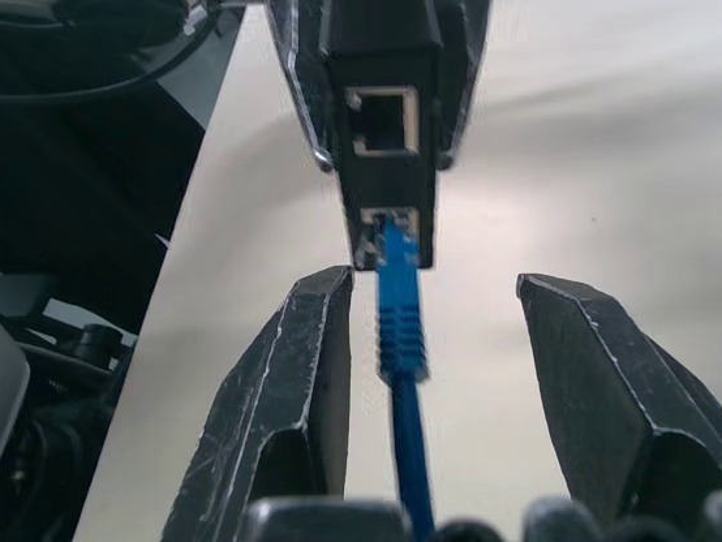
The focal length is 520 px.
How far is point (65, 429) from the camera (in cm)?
30.5
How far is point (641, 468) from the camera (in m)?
0.061
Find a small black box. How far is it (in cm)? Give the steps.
Pixel: (383, 61)
Opposite edges: (332, 101), (438, 101)
Apparent size = 438 − 332 = 106 px
Actual size ≈ 1.7 cm
Distance from the camera = focal length × actual size ÷ apparent size = 520 × 1.7 ÷ 106 = 8.3 cm
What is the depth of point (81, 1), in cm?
23.8
